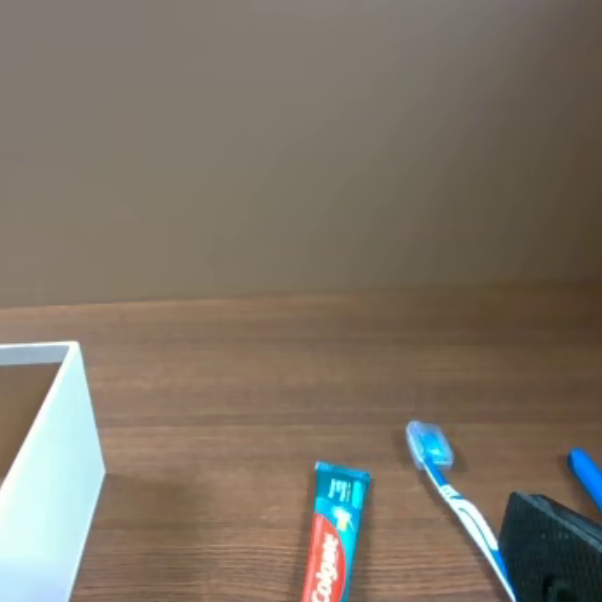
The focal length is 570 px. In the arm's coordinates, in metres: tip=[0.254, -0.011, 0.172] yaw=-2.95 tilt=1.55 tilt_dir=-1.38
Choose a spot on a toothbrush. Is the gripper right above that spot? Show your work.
Toothbrush: pixel (431, 450)
Where the gripper would land: below the picture
Error right in the picture ≈ 0.114 m
Error up in the picture ≈ 0.226 m
Picture right, in the arm's axes = (cos(yaw), sin(yaw)) = (cos(-2.95), sin(-2.95)) = (-0.982, -0.190)
Picture up, in the arm's axes = (-sin(yaw), cos(yaw)) = (0.190, -0.982)
Move = error right × picture right + error up × picture up = 0.114 × (-0.982, -0.190) + 0.226 × (0.190, -0.982) = (-0.069, -0.244) m
New position = tip + move = (0.254, -0.011) + (-0.069, -0.244) = (0.185, -0.255) m
Length of the move = √((-0.069)² + (-0.244)²) = 0.254 m
Lined up (within 0.02 m)? 0.254 ≥ 0.02, so no
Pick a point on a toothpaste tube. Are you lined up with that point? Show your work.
Toothpaste tube: pixel (342, 483)
Where the gripper would land: below the picture
Error right in the picture ≈ 0.052 m
Error up in the picture ≈ 0.198 m
Picture right, in the arm's axes = (cos(yaw), sin(yaw)) = (cos(-2.95), sin(-2.95)) = (-0.982, -0.190)
Picture up, in the arm's axes = (-sin(yaw), cos(yaw)) = (0.190, -0.982)
Move = error right × picture right + error up × picture up = 0.052 × (-0.982, -0.190) + 0.198 × (0.190, -0.982) = (-0.013, -0.204) m
New position = tip + move = (0.254, -0.011) + (-0.013, -0.204) = (0.241, -0.215) m
Length of the move = √((-0.013)² + (-0.204)²) = 0.204 m
Lined up (within 0.02 m)? 0.204 ≥ 0.02, so no
